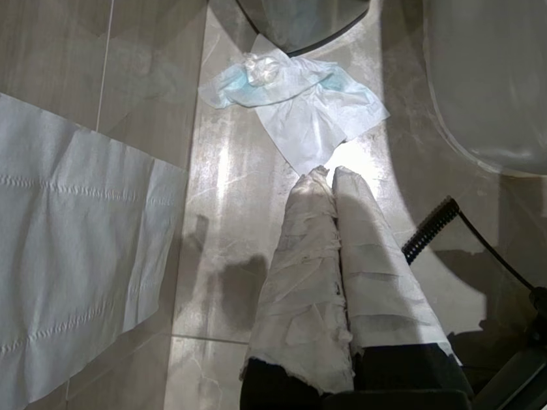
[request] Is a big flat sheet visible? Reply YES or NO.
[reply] YES
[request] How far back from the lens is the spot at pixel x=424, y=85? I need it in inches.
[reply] 25.1
